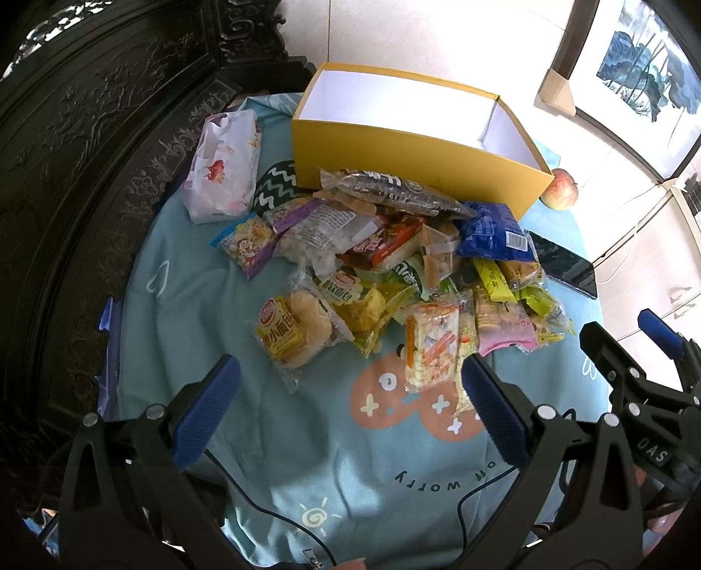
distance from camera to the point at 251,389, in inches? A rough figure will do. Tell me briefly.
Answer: Somewhere near 9 in.
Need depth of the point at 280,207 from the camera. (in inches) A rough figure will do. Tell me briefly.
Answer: Depth: 13 in.
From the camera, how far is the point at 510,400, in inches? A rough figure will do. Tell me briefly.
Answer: 3 in or so.
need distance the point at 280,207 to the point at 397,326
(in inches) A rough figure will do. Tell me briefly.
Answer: Close to 8 in.
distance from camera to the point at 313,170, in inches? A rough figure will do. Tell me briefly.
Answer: About 12 in from the camera.
